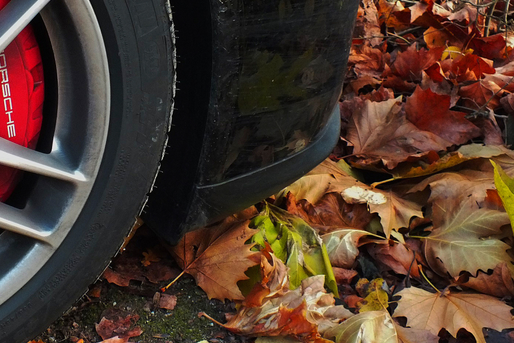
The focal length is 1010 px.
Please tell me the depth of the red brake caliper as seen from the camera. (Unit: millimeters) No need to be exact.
989
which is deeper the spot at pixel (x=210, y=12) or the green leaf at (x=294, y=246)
green leaf at (x=294, y=246)
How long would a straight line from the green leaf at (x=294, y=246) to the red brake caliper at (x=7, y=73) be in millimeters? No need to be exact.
418
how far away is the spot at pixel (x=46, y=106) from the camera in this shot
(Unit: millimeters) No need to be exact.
1026
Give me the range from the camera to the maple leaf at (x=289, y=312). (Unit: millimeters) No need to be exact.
1065
